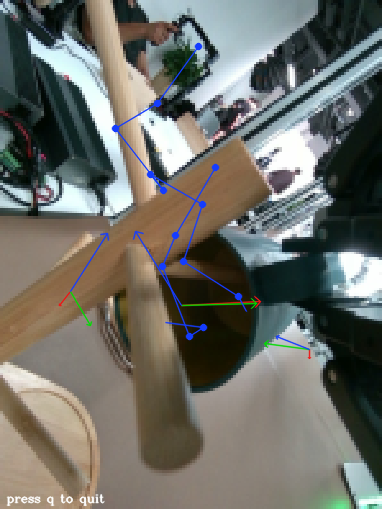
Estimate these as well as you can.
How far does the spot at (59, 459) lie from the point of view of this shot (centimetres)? About 15.4 cm.
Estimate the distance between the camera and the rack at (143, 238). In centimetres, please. About 11.4 cm.
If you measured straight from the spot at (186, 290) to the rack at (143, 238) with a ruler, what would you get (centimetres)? About 8.4 cm.
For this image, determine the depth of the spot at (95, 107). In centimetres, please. About 84.6 cm.
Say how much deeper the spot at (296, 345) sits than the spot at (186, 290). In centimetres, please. About 118.7 cm.
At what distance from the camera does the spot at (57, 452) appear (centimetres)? About 15.6 cm.
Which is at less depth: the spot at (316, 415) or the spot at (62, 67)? The spot at (62, 67).
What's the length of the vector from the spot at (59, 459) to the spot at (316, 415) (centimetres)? About 114.0 cm.
